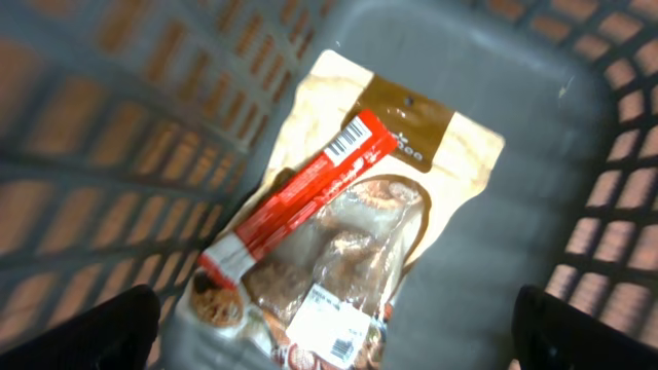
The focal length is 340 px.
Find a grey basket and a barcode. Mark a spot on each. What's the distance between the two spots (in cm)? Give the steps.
Grey basket: at (147, 83), depth ≈ 12.6 cm
Barcode: at (353, 137), depth ≈ 22.9 cm
Difference in the image plane ≈ 8.5 cm
Depth difference = 22.9 - 12.6 = 10.3 cm
Straight-line distance = √(difference in the image plane² + depth difference²) = √(8.5² + 10.3²) = 13.4 cm
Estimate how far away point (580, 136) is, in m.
0.26
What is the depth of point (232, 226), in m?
0.24
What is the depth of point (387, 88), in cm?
26.0
